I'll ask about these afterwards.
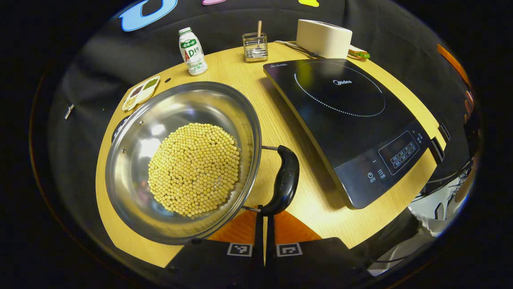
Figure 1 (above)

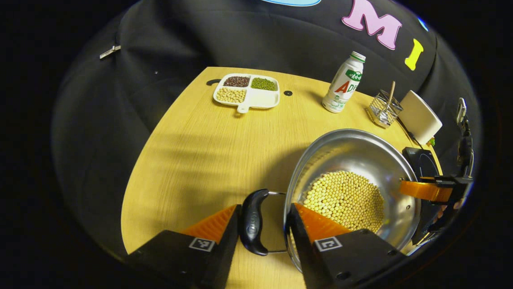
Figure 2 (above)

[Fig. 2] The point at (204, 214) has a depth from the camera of 163 mm.
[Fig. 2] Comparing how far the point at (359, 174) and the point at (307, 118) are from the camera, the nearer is the point at (359, 174).
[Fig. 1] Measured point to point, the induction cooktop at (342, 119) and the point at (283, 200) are 154 mm apart.
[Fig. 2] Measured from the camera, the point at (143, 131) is 508 mm away.
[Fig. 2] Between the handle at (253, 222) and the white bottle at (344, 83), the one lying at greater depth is the white bottle.
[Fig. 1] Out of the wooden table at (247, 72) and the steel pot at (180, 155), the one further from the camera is the wooden table.
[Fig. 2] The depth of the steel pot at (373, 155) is 199 mm.
